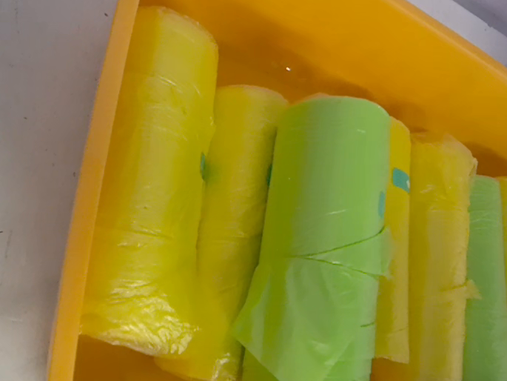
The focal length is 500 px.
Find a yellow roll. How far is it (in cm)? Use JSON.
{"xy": [140, 287], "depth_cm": 19.1}
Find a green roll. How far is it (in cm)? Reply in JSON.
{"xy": [491, 364], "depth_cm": 29.8}
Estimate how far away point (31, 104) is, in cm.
23.4
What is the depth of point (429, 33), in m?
0.28
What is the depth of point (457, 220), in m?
0.29
